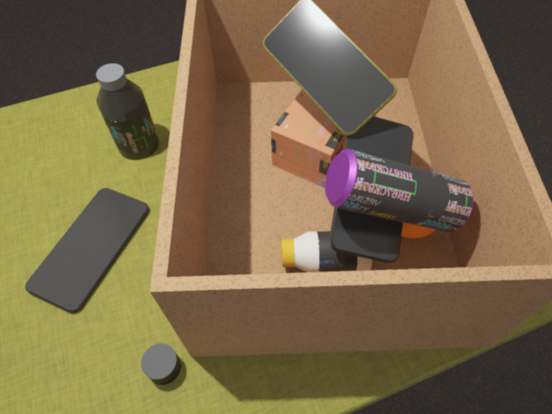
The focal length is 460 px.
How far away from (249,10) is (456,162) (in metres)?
0.310

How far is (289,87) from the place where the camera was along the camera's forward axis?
66.0cm

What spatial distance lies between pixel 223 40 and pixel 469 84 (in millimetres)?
317

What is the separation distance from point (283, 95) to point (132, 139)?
221mm

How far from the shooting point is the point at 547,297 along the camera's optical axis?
1.143 ft

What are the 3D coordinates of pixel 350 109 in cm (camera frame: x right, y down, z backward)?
(7.6, -10.0, -46.7)

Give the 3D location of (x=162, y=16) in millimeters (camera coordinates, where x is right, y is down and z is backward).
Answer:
(-485, -814, -1943)

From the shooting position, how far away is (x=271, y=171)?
0.578m

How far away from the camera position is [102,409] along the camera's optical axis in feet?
1.423

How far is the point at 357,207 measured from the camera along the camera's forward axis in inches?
15.81

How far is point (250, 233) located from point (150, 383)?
189 mm

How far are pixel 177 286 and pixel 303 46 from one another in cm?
29.4

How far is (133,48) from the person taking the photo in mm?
1831

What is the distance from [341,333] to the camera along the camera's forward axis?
16.09 inches

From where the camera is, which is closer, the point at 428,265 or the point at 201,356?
the point at 201,356

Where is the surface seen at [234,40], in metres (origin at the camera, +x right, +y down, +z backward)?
(-0.056, -0.220, -0.605)

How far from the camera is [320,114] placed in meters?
0.540

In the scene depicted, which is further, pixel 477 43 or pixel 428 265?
pixel 428 265

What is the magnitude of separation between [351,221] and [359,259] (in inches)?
1.71

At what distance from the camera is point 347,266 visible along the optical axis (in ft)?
1.559
